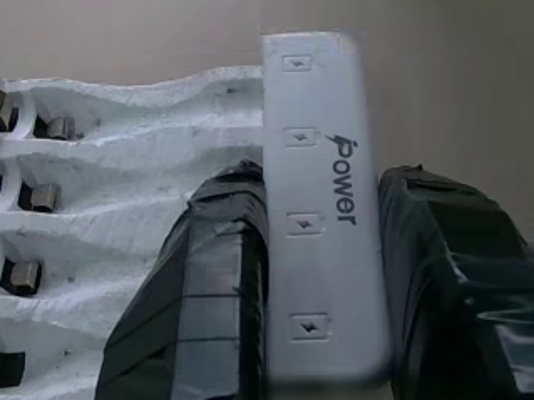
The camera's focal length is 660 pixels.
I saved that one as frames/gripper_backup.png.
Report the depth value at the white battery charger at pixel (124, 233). Looks like 0.108 m.
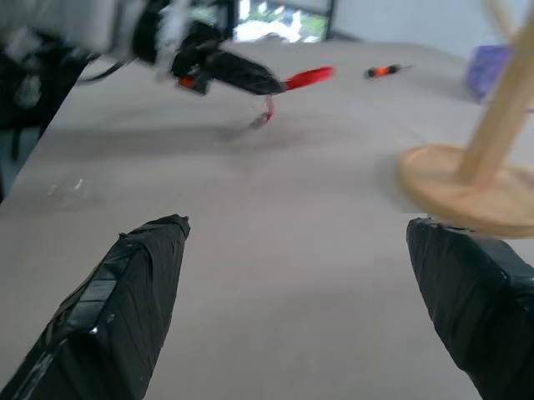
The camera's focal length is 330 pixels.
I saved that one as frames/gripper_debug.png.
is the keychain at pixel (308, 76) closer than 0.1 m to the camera Nope.
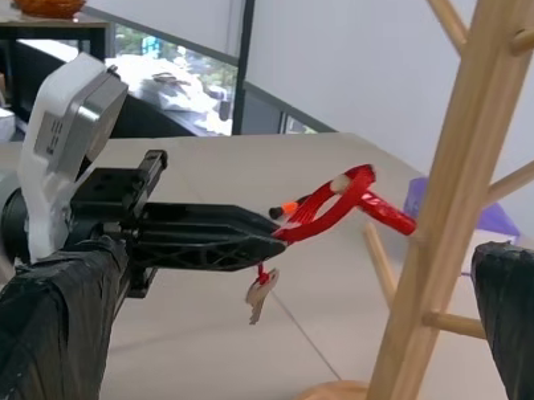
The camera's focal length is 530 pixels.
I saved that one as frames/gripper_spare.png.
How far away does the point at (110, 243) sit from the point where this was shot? 0.102 m.
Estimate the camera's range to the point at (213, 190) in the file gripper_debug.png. Somewhere near 0.256 m.
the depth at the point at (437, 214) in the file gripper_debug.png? Roughly 0.250 m.
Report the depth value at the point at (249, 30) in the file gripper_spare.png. I'd say 1.311 m.
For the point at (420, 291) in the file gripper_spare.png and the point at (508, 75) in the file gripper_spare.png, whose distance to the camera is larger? That's the point at (420, 291) in the file gripper_spare.png.
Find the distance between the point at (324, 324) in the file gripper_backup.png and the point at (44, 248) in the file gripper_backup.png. About 0.051 m, straight-line.
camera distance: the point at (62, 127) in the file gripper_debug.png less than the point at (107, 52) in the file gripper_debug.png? Nope.
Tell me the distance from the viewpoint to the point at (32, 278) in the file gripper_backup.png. Maybe 0.108 m.
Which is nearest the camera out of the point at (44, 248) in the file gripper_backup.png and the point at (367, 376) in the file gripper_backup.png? The point at (367, 376) in the file gripper_backup.png, by the look of it.
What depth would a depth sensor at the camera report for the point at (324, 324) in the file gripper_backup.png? Roughly 0.084 m from the viewpoint.
